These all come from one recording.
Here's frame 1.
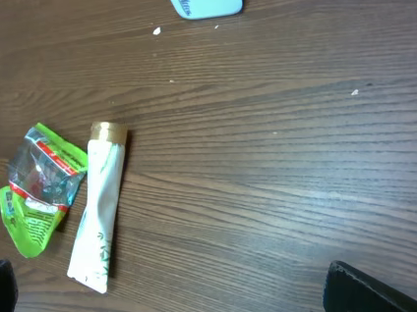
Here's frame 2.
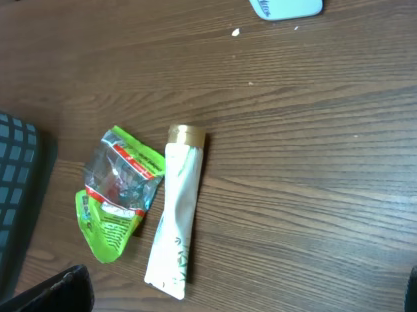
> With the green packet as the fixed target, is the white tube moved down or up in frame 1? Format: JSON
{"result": "up"}
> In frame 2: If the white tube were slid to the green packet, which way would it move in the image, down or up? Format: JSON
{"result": "up"}
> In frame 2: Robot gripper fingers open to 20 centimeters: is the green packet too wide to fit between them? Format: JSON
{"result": false}
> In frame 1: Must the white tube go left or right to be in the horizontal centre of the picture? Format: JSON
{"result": "right"}
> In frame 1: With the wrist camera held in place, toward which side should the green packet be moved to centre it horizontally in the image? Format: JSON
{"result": "right"}
